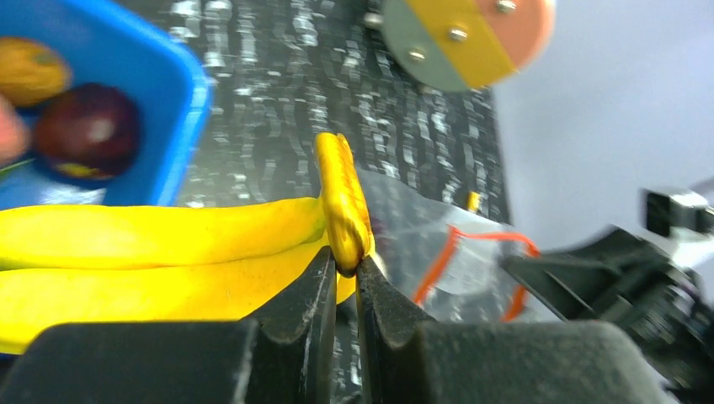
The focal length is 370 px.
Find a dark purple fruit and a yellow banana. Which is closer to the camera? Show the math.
Dark purple fruit: at (87, 128), depth ≈ 27.6 cm
Yellow banana: at (55, 236), depth ≈ 15.6 cm
Comparison: 15.6 < 27.6
Answer: yellow banana
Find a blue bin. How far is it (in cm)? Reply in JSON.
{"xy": [119, 54], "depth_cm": 27.8}
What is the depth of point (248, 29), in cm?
46.4
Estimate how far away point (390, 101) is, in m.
0.628
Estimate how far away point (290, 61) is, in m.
0.501
